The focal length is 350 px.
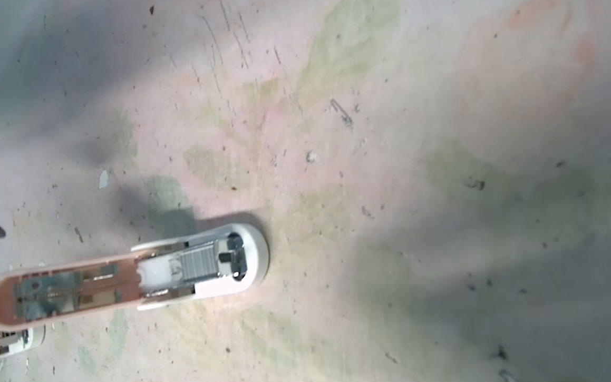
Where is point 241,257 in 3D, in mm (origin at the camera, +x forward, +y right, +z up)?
(148, -27, -27)

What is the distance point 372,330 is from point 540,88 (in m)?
0.089

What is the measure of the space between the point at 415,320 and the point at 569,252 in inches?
1.89

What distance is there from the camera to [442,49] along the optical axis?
119 millimetres

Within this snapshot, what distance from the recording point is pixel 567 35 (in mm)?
103

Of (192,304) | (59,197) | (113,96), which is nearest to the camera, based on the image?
(192,304)

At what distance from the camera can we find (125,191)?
0.204 metres

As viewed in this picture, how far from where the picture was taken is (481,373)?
0.354ft

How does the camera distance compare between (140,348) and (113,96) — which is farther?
(113,96)

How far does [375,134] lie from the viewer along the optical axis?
0.130 meters

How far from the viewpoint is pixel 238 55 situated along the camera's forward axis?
165 millimetres

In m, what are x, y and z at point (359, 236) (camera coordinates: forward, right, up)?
(0.130, 0.020, -0.016)

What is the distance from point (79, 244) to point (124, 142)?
0.075 meters

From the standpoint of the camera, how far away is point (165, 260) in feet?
0.523

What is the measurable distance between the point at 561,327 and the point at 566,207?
0.103 ft

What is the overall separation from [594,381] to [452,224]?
0.053 m

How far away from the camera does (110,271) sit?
6.08 inches

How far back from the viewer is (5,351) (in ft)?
0.814

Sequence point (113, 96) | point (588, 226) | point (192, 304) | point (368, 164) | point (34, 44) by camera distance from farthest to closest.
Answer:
point (34, 44) → point (113, 96) → point (192, 304) → point (368, 164) → point (588, 226)

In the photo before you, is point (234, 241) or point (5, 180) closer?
point (234, 241)

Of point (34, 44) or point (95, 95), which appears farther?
point (34, 44)

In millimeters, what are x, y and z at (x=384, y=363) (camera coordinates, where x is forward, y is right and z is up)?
(123, 28, -57)

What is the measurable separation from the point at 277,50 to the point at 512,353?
0.437 ft
